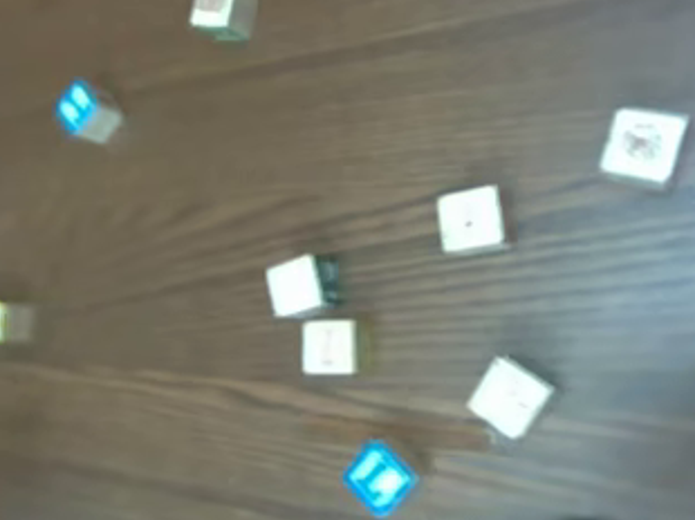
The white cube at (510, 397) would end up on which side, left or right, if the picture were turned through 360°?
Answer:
right
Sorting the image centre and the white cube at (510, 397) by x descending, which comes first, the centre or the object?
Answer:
the object
